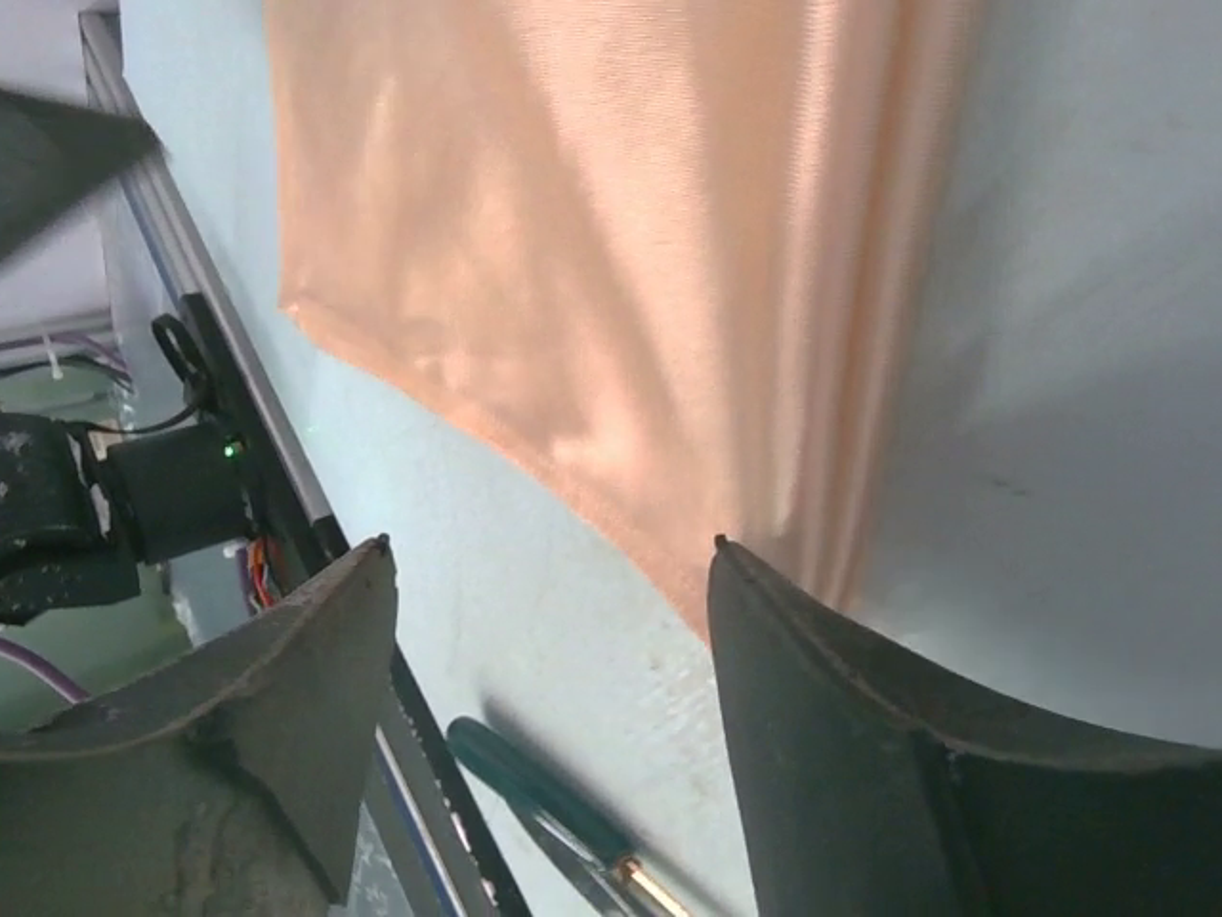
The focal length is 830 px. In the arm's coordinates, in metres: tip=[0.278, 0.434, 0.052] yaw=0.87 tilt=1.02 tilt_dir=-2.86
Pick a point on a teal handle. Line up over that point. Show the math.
Teal handle: pixel (508, 772)
Going straight down, the gripper lands at: (689, 502)
Error right in the image ≈ -0.066 m
Error up in the image ≈ -0.121 m
Image right, in the arm's axes = (cos(yaw), sin(yaw)) = (cos(0.87), sin(0.87)) = (0.645, 0.764)
Image up, in the arm's axes = (-sin(yaw), cos(yaw)) = (-0.764, 0.645)
Move = error right * image right + error up * image up = -0.066 * (0.645, 0.764) + (-0.121) * (-0.764, 0.645) = (0.050, -0.128) m
New position = tip + move = (0.278, 0.434) + (0.050, -0.128) = (0.328, 0.306) m
Distance to move = sqrt(0.050^2 + (-0.128)^2) = 0.137 m
Lined up already (within 0.02 m)? 0.137 >= 0.02, so no
